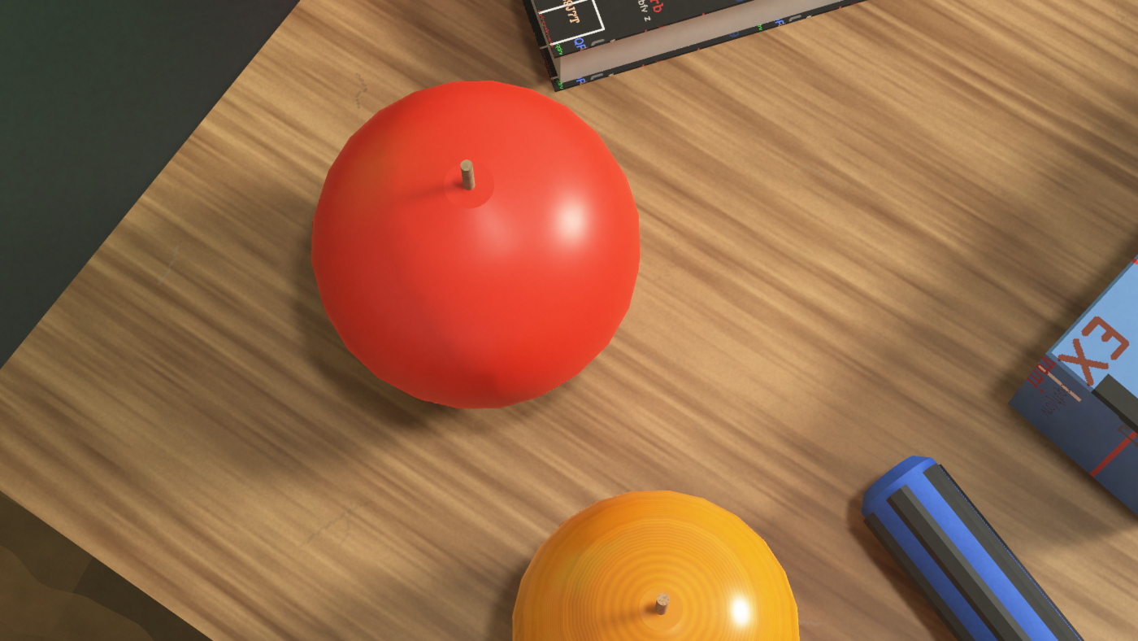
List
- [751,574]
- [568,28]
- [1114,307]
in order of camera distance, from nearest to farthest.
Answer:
[751,574], [1114,307], [568,28]

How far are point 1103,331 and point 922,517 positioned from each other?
0.057 meters

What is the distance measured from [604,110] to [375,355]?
10.4 cm

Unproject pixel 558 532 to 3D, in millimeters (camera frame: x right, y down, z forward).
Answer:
(-2, 45, 401)

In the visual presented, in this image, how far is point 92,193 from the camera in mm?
471

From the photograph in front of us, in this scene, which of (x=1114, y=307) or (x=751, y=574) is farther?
(x=1114, y=307)

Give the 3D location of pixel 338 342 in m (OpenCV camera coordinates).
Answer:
(-0.056, 0.005, 0.457)

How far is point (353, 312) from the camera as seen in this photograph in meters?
0.406

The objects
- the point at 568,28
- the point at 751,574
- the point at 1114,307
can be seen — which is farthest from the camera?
the point at 568,28

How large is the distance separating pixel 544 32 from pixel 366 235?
10.5 centimetres

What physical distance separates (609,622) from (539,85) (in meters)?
0.159

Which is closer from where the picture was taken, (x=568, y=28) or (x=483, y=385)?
(x=483, y=385)

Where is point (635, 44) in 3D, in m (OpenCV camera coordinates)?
(0.017, -0.069, 0.472)

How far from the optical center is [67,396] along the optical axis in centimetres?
45.2

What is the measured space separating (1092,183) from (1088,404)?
0.252ft

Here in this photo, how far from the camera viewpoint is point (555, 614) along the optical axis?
1.262ft

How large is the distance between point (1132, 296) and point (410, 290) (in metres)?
0.161

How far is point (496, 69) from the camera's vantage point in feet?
1.579

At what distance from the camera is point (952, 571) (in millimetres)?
417

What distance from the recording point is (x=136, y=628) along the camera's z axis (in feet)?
3.777

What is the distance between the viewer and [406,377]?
1.347 ft

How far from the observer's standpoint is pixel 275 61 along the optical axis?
1.582 feet
